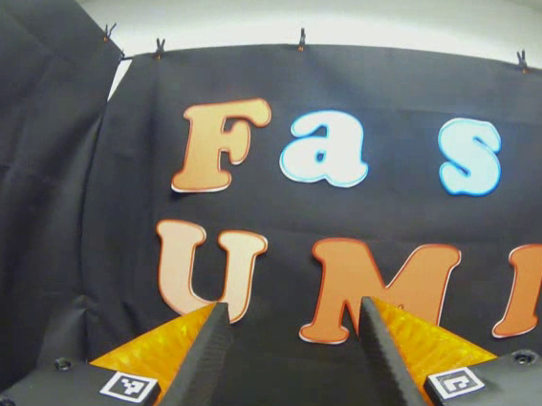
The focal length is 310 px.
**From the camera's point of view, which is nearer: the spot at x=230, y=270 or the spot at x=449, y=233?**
spot at x=449, y=233

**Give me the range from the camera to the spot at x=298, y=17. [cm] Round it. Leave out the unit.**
114

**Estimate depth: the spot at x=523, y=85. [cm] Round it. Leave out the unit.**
47

